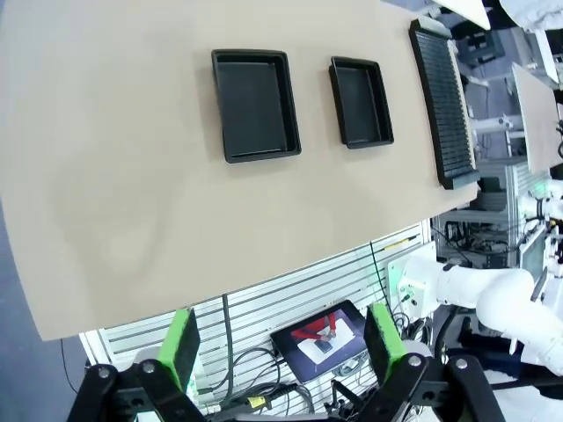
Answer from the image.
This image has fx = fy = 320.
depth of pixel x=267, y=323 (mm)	720
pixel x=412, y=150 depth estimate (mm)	738
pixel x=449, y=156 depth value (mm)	788
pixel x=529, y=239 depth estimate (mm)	1519
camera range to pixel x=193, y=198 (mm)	486
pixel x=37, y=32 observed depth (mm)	329
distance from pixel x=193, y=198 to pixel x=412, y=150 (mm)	546
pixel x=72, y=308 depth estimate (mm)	396
